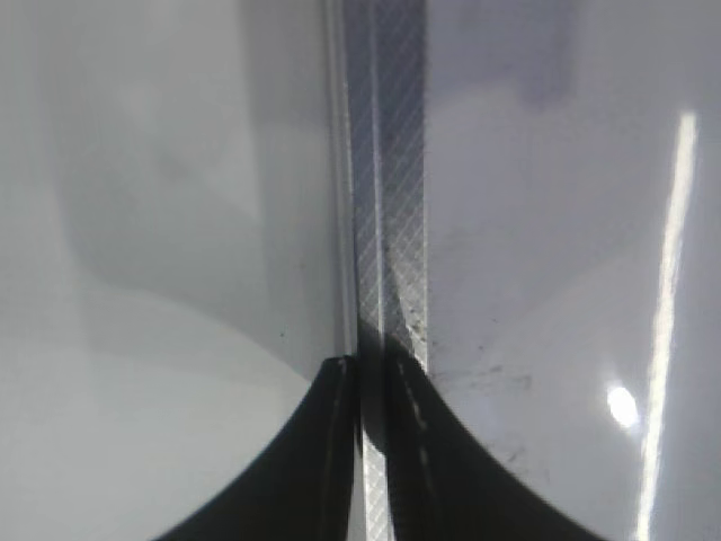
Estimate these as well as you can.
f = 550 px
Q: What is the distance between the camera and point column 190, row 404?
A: The camera is 0.119m from point column 190, row 404.
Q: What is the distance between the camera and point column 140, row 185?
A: The camera is 0.103m from point column 140, row 185.
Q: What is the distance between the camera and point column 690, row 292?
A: The camera is 0.129m from point column 690, row 292.
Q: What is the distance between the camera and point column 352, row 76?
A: The camera is 0.098m from point column 352, row 76.
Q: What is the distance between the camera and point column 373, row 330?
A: The camera is 0.112m from point column 373, row 330.
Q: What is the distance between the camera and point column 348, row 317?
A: The camera is 0.117m from point column 348, row 317.
